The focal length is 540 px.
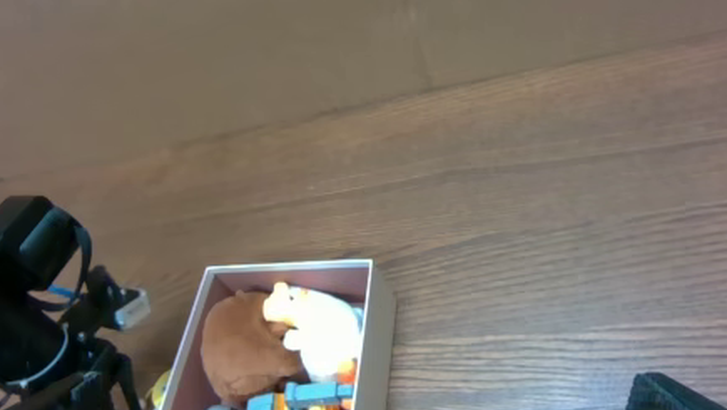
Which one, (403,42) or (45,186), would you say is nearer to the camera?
(403,42)

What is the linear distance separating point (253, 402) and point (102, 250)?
1.411 feet

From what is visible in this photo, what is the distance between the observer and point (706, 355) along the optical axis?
465 mm

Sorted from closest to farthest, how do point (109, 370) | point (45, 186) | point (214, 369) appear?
point (109, 370) → point (214, 369) → point (45, 186)

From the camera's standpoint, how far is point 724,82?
2.048 ft

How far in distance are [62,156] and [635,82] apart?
0.904 meters

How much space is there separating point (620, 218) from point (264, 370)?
395mm

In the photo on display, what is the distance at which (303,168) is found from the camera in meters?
0.766

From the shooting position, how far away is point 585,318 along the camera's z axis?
1.699 ft

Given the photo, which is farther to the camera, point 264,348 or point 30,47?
point 30,47

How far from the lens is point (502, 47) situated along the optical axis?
70.8 cm

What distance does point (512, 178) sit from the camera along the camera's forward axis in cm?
64.0

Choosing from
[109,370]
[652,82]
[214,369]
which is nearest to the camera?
[109,370]

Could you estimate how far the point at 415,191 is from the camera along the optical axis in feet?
2.220

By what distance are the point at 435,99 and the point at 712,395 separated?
0.477 meters

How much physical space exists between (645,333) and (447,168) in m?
0.294

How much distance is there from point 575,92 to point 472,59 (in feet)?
0.459

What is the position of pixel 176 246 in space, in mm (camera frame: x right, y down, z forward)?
(-261, 58, 754)

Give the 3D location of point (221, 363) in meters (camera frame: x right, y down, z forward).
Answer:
(-0.139, 0.155, 0.528)

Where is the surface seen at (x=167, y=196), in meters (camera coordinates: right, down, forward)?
(-0.298, -0.013, 0.824)

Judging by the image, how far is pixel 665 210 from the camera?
21.89 inches

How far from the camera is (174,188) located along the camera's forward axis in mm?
830

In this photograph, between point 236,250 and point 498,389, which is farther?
point 236,250
